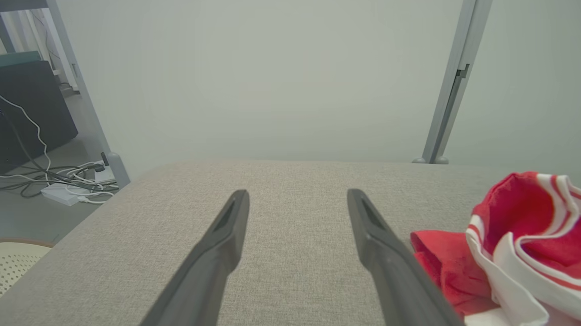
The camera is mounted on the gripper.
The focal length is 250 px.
the point at (454,189)/the point at (277,287) farther from lens: point at (454,189)
the point at (373,144) depth value (centimeters): 71
distance camera to the point at (348,316) (centimeters): 18
depth reading for the point at (279,271) (centimeters): 22
farther of the point at (86,71) and the point at (283,199): point at (86,71)
Distance (the point at (454,189), the point at (283,199)) (centimeters): 24
